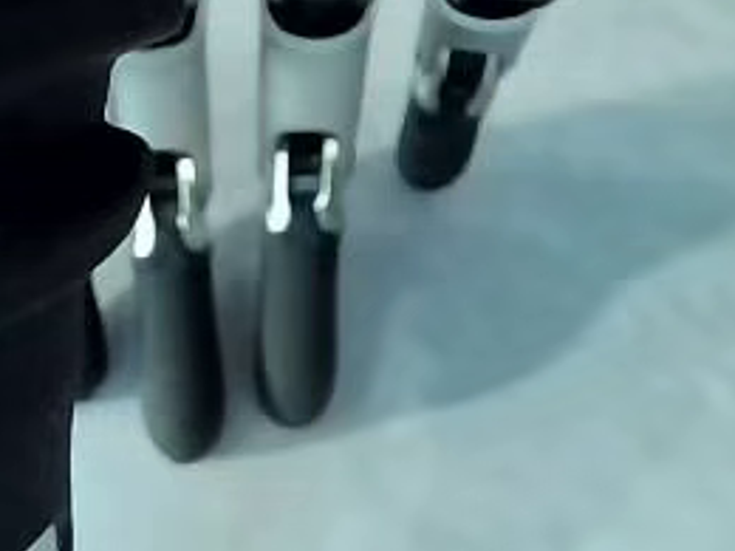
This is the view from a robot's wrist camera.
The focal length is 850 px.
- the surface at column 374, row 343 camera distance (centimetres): 17.6
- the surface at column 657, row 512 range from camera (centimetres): 18.0
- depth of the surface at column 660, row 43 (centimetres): 21.7
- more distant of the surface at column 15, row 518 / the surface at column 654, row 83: surface at column 654, row 83
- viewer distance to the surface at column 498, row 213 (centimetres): 19.2
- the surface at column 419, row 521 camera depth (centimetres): 16.8
